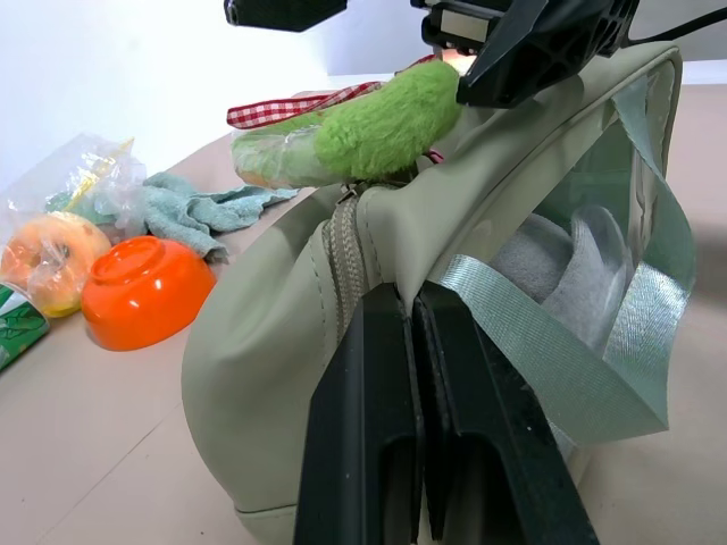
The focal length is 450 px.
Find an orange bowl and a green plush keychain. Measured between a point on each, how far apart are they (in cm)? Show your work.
Orange bowl: at (148, 288), depth ~ 33.3 cm
Green plush keychain: at (369, 136), depth ~ 11.4 cm
Difference in the image plane ~ 17.0 cm
Depth difference = 33.3 - 11.4 = 21.9 cm
Distance = sqrt(difference in the image plane**2 + depth difference**2) = sqrt(17.0**2 + 21.9**2) = 27.7 cm
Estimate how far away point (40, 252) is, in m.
0.36
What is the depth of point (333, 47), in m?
0.86
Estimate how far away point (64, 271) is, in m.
0.36
